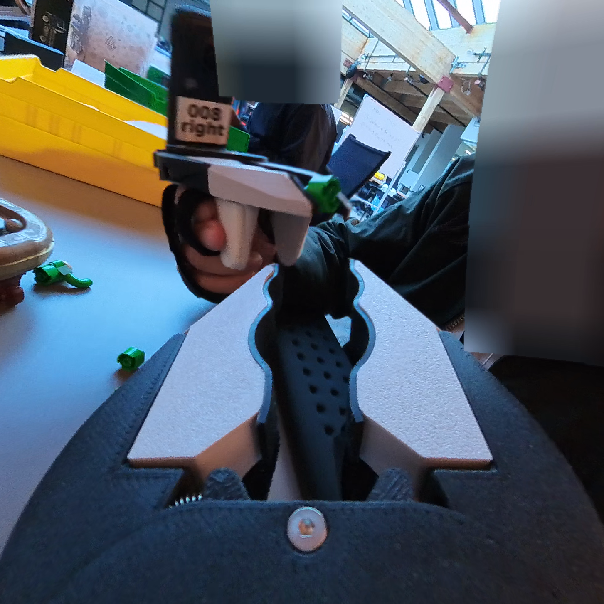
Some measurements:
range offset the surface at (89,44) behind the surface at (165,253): 30.7 inches
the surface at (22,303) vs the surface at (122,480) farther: The surface at (22,303)
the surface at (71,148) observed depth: 17.9 inches
